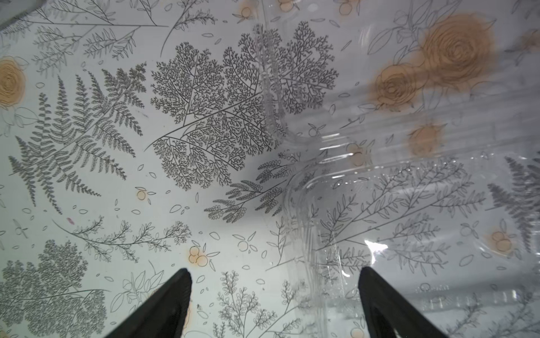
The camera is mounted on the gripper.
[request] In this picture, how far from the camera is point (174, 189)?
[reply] 15.5 cm
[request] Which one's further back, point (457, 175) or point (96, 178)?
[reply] point (96, 178)
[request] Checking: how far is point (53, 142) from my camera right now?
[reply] 16.7 cm
